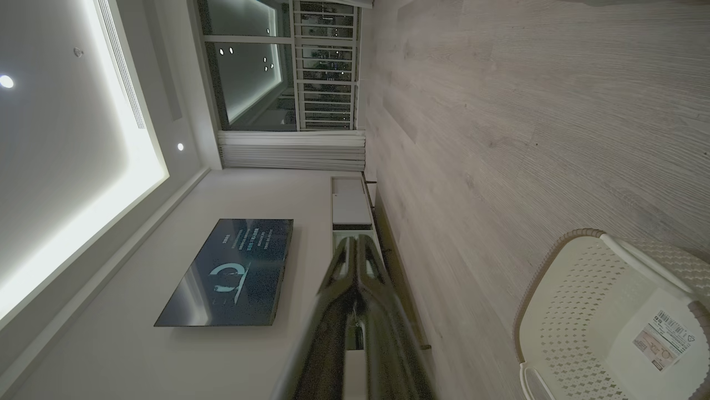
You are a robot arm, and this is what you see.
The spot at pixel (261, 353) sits 1.68 metres from the camera.
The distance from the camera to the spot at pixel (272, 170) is 4.20 metres.
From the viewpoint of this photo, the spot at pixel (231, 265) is 2.22 metres away.
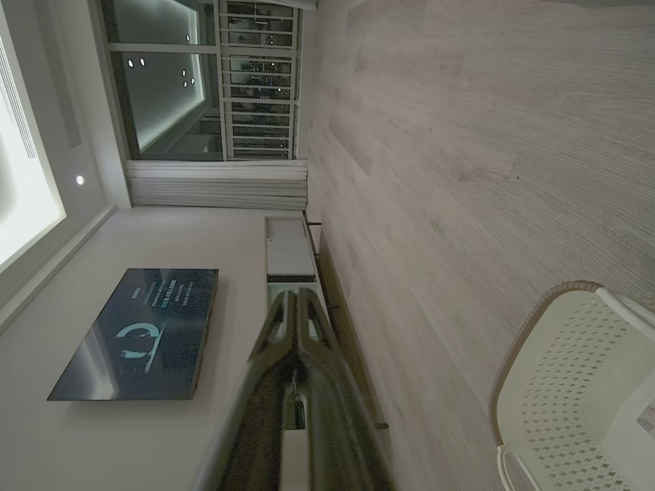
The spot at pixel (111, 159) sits 3.75 metres from the camera.
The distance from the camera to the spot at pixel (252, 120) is 4.30 metres.
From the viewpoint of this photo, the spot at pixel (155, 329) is 2.10 metres away.
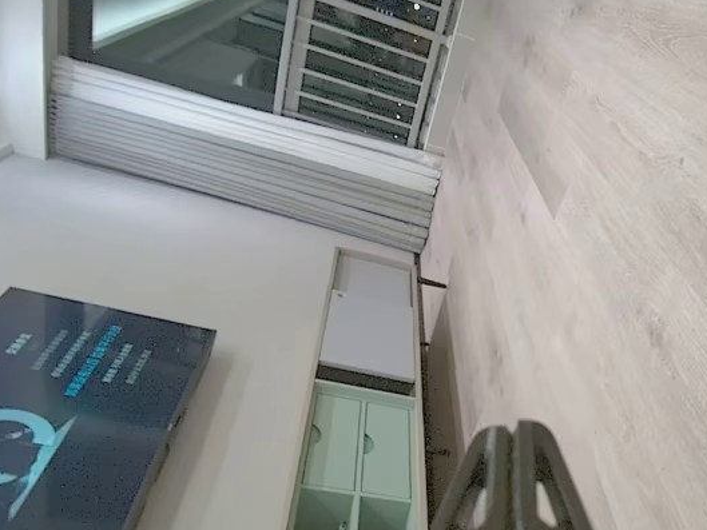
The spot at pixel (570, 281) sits 1.47 metres from the camera.
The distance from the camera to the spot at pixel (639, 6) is 1.45 metres.
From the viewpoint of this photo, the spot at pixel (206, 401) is 2.63 metres away.
